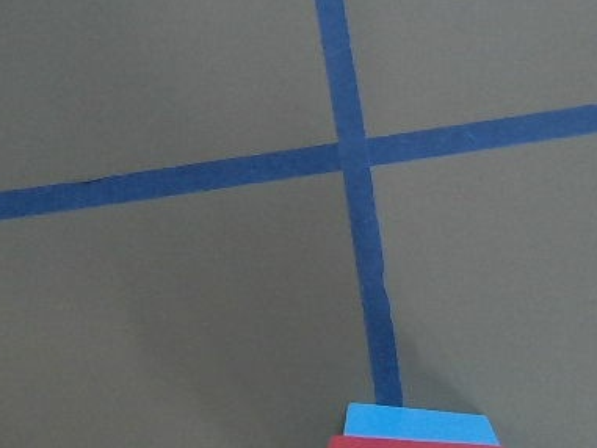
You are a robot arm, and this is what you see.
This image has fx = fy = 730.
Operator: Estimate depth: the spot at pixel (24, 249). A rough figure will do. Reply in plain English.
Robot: The depth is 27 cm.
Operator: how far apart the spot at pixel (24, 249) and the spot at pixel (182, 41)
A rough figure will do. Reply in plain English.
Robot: They're about 9 cm apart.
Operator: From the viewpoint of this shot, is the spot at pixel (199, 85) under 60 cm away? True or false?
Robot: true
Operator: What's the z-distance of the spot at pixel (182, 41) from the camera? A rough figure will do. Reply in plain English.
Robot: It's about 26 cm away.
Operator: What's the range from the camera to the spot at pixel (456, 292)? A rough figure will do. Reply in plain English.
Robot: Roughly 25 cm.
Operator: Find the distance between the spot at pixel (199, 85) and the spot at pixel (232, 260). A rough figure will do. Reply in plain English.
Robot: Straight line: 6 cm.
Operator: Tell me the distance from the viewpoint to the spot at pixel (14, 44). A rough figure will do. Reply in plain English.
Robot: About 27 cm from the camera.
